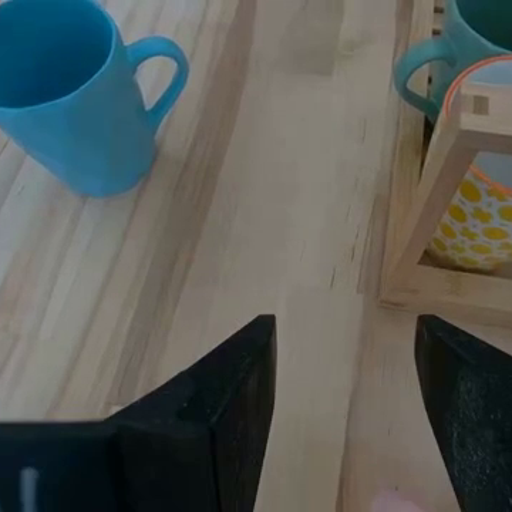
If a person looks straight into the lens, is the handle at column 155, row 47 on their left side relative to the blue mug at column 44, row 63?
yes
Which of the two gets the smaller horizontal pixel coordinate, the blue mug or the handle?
the blue mug
